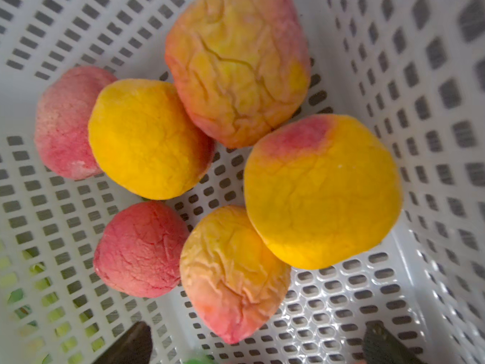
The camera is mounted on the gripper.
Q1. To widen the gap between the orange-yellow fruit at (323, 184) and the peach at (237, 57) by nudging only the peach, which side of the peach do you touch, right or left, in the camera's view?
A1. Right

Q2. Which image half, right or left, should the arm drop a lid in so it is on the other side from the orange-yellow fruit at (323, 184)?
A2. Left

Q3. Scanning this photo from bottom to top, which do you reach first, the peach or the orange-yellow fruit at (323, 184)?
A3. The orange-yellow fruit

Q4. Scanning this photo from top to bottom, which do you reach first, the peach or the orange-yellow fruit at (323, 184)?
A4. The peach

